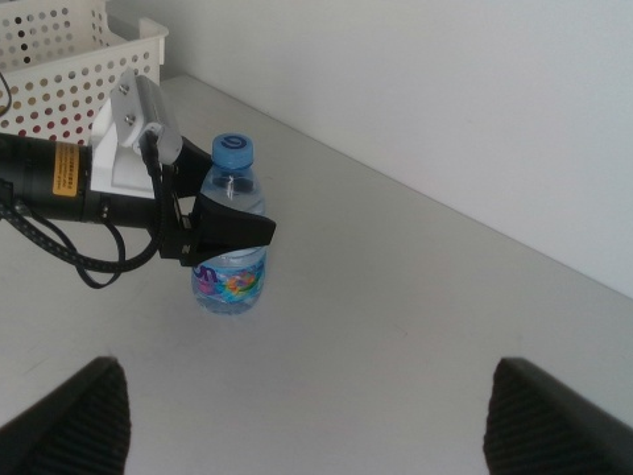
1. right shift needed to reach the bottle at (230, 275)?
No.
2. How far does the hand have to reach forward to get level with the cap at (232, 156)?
32.2 centimeters.
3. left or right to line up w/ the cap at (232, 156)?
Left.
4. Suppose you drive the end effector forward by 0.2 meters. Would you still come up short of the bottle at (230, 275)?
Yes.
